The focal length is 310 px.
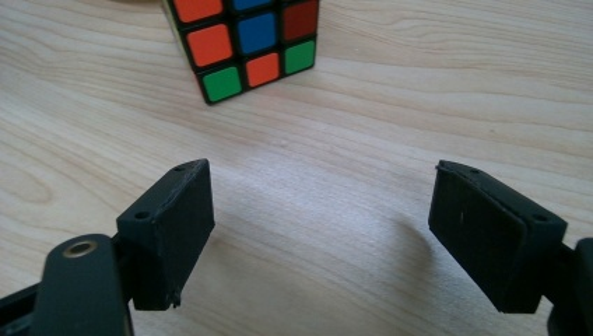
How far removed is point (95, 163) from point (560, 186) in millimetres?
185

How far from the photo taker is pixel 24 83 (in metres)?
0.146

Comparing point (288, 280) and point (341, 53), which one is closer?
point (288, 280)

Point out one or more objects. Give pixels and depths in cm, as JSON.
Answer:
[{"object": "cube", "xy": [242, 44], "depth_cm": 11.8}]

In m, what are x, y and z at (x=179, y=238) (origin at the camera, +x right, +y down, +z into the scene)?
(-0.027, 0.016, 0.070)

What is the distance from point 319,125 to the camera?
132 mm

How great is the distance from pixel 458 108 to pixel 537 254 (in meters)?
0.092

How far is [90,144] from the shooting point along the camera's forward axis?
128 mm

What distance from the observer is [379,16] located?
17.0cm

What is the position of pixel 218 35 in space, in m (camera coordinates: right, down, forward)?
(-0.028, -0.048, 0.111)

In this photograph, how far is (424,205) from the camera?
0.373 ft

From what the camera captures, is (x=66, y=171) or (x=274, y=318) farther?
(x=66, y=171)

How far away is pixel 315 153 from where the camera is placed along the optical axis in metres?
0.125

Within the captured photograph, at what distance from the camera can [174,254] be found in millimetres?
67

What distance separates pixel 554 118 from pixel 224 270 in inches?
6.05

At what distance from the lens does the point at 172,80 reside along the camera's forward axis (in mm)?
146

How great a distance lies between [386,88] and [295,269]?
0.303ft

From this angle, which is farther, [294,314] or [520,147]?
[520,147]
